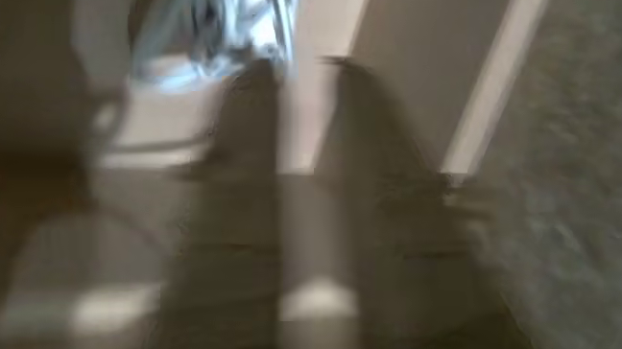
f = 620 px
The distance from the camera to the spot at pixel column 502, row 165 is forty-five centimetres.
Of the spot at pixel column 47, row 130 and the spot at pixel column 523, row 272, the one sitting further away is the spot at pixel column 523, row 272.
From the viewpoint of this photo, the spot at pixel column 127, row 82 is thirty-six centimetres away.
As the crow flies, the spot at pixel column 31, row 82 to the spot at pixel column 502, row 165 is thirty-two centimetres.
